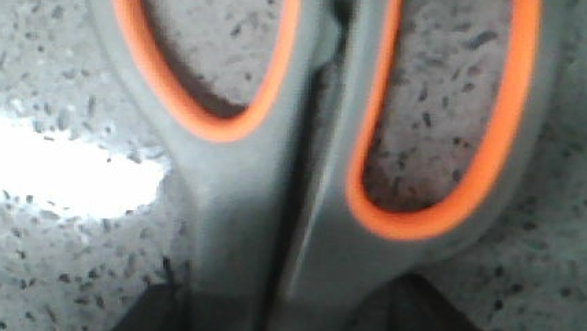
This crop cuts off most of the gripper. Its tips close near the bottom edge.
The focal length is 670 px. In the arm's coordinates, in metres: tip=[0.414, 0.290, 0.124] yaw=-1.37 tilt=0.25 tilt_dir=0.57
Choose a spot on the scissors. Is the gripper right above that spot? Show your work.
Scissors: at (243, 203)
Going straight down, the gripper lands at: (291, 329)
Gap right in the image ~ -0.007 m
Gap up in the image ~ 0.023 m
Image right, in the arm's axes = (cos(yaw), sin(yaw)) = (cos(-1.37), sin(-1.37)) = (0.199, -0.980)
Image up, in the arm's axes = (-sin(yaw), cos(yaw)) = (0.980, 0.199)
Move = gap right * image right + gap up * image up = -0.007 * (0.199, -0.980) + 0.023 * (0.980, 0.199) = (0.021, 0.011) m
Target = tip + move = (0.414, 0.290) + (0.021, 0.011) = (0.435, 0.301) m
Distance to move = sqrt(0.021**2 + 0.011**2) = 0.024 m
Lined up (within 0.02 m)? 0.024 >= 0.02, so no
